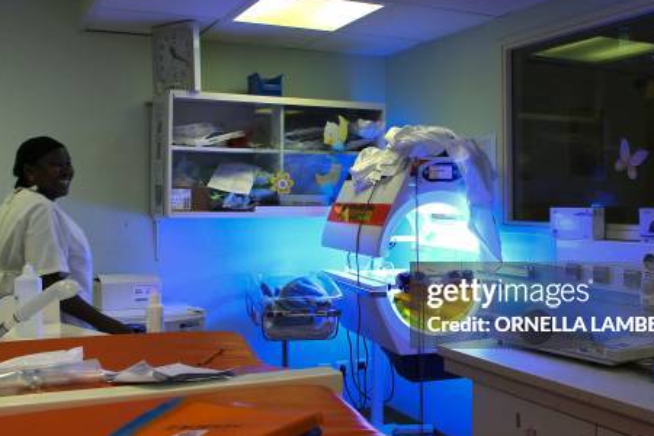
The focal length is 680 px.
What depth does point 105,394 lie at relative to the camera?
3.75 feet

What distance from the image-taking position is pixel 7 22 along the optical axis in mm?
3502

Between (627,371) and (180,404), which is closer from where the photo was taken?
(180,404)

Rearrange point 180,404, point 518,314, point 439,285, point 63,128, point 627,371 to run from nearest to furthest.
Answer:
point 180,404
point 627,371
point 518,314
point 439,285
point 63,128

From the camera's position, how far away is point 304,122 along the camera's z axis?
4.05m

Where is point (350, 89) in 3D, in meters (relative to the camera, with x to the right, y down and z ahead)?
(0.15, -0.81, 4.29)

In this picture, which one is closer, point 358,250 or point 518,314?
point 518,314

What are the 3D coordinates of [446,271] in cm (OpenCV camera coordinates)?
(54, 24, 308)

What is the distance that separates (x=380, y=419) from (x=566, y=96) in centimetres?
190

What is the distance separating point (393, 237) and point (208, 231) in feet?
3.70

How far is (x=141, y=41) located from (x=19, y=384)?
2886 millimetres

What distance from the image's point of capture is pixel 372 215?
10.5ft

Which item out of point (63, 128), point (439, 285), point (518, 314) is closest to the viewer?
point (518, 314)

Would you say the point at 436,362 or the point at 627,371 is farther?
the point at 436,362

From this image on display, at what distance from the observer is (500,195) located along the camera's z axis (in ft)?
11.2

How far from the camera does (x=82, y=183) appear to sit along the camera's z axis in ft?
12.0

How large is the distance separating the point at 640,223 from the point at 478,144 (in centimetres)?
106

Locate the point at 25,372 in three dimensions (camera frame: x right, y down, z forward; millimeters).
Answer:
(-546, 280, 1245)

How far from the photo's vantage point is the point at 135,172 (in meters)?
3.77

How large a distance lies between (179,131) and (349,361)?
1.76m

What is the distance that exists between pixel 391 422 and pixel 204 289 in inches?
54.9

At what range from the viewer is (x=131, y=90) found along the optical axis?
375 centimetres

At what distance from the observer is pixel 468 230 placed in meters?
3.34
